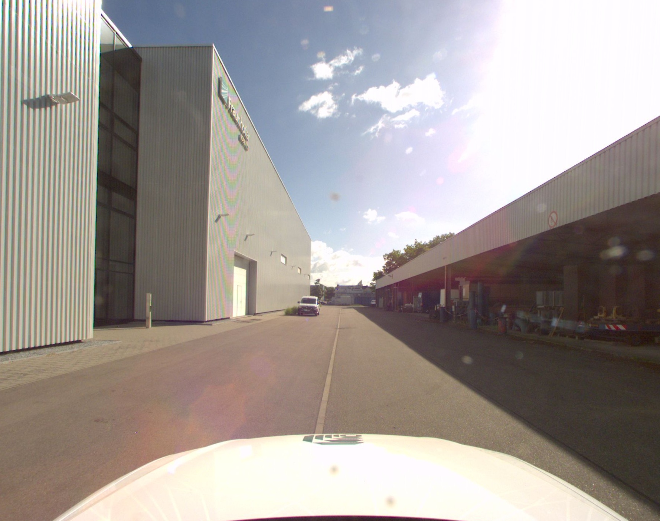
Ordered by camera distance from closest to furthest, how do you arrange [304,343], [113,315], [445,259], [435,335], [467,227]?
1. [304,343]
2. [435,335]
3. [113,315]
4. [467,227]
5. [445,259]

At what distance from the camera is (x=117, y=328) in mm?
14999

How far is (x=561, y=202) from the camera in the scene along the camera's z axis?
12.4m

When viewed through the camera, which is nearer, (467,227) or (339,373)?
(339,373)

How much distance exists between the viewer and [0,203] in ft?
24.6

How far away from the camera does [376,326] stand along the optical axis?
20.7m

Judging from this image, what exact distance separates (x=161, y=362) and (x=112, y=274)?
13474 millimetres

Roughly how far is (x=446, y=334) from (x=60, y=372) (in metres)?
13.3

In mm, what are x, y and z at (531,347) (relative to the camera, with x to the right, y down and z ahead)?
(6206, 2674, 10980)

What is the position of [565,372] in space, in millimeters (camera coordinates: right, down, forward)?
(4805, 2276, 7209)

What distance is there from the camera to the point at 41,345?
8194mm

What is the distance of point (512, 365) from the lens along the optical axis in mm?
8007

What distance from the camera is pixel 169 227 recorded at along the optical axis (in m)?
19.0

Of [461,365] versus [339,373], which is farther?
[461,365]

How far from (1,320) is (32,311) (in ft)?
2.50

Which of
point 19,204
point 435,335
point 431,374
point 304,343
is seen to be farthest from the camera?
point 435,335

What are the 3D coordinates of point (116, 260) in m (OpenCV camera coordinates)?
(-11.25, 0.04, 18.89)

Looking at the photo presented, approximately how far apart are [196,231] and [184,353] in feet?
36.3

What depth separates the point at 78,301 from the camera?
9514 millimetres

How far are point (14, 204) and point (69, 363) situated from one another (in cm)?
363

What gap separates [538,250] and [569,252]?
6.41ft

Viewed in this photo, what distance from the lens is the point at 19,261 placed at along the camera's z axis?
782cm

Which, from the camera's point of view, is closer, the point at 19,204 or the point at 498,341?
the point at 19,204
